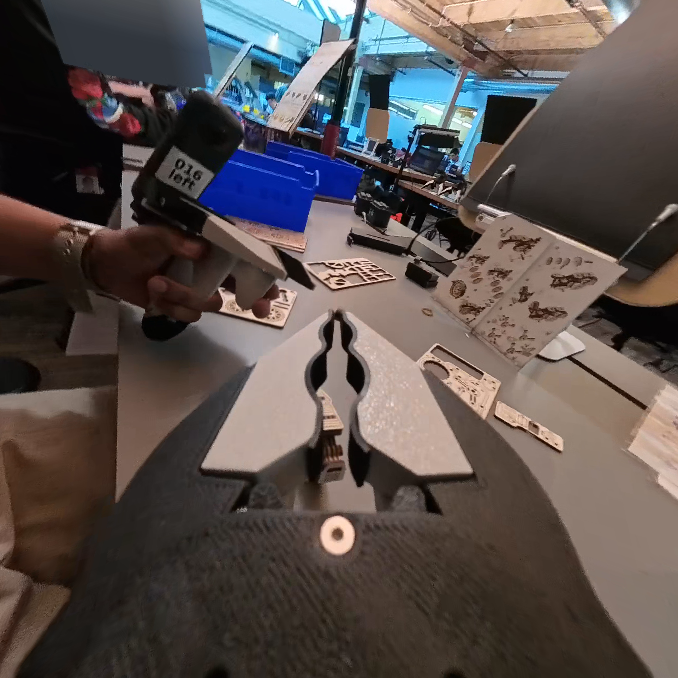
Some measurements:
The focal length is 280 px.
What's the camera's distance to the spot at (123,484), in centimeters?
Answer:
16.7cm
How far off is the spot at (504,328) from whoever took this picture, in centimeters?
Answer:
41.0cm
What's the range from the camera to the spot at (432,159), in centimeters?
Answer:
299.2cm
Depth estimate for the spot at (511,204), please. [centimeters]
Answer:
44.8cm
